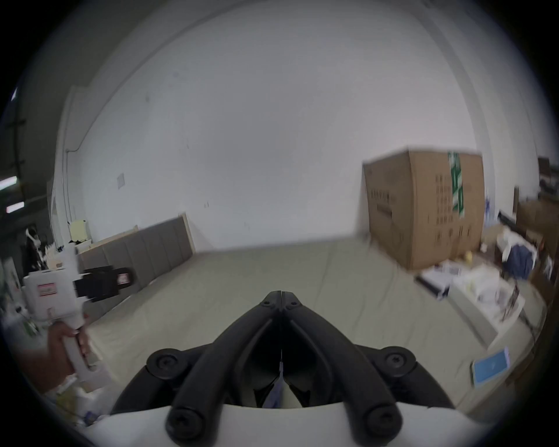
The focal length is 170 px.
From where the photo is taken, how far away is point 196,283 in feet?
2.653

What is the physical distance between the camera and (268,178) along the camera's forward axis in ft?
3.845

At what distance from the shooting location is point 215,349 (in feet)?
0.169

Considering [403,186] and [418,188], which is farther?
[403,186]

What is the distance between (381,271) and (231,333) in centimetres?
75.8

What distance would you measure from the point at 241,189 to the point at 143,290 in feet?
3.300

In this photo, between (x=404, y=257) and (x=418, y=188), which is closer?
(x=418, y=188)

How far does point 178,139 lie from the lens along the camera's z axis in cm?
121.1

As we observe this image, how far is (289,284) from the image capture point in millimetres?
695

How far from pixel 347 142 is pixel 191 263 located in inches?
57.09

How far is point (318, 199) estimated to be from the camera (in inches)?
45.29

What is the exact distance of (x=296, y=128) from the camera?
104.7cm

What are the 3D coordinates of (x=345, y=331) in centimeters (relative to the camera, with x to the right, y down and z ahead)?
(19.1, 30.8, 38.7)

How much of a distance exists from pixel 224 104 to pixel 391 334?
166.0 cm

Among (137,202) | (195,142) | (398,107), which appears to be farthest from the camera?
(137,202)

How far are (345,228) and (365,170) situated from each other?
444mm

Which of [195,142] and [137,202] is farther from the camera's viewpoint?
[137,202]

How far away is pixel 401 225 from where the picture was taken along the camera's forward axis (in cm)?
61.1

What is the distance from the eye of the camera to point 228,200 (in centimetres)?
126.6

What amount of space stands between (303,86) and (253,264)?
4.285 feet

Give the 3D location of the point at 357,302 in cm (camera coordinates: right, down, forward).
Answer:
(27.0, 27.1, 48.9)

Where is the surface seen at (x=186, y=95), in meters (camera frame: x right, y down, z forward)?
(-0.876, -1.218, 1.089)

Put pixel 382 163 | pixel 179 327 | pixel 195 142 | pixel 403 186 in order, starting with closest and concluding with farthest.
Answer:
pixel 179 327 → pixel 403 186 → pixel 382 163 → pixel 195 142
